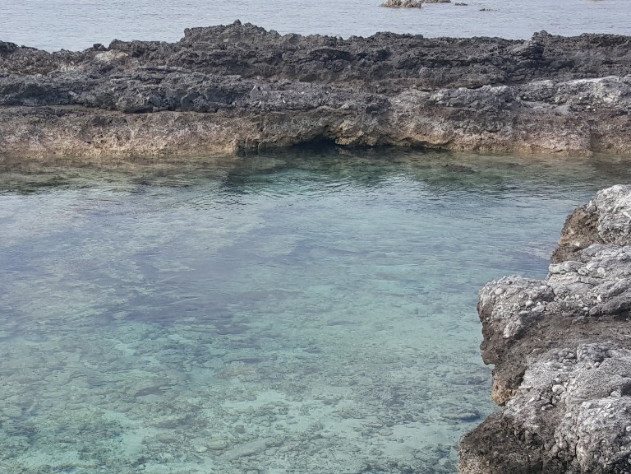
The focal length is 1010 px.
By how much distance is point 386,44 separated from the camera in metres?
21.9

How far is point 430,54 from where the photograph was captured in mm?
20394

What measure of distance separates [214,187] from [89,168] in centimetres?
225

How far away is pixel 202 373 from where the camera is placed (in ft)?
25.7

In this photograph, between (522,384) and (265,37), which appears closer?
(522,384)

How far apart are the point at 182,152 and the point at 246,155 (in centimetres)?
103

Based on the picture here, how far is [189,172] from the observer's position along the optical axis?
15161mm

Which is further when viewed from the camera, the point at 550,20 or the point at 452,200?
the point at 550,20

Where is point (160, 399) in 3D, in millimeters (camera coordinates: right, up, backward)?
(-1142, -1193, -7340)

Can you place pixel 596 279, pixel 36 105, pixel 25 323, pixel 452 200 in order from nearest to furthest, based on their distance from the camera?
1. pixel 596 279
2. pixel 25 323
3. pixel 452 200
4. pixel 36 105

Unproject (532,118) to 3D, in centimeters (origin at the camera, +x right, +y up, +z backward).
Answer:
(358, 196, -1734)

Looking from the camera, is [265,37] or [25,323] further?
[265,37]

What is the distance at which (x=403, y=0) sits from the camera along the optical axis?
50.5 m

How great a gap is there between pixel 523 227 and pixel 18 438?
7446mm

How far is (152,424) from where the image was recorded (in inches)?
274

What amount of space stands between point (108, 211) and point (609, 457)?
8543 mm

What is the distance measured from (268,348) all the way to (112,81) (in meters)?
10.6

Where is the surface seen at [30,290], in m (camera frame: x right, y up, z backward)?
(-2.76, -0.51, -9.57)

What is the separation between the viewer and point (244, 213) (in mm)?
12870

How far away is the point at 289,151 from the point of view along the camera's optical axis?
55.1 feet

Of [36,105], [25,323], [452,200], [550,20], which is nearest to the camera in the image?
[25,323]

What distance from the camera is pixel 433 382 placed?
785cm

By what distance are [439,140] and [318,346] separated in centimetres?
923
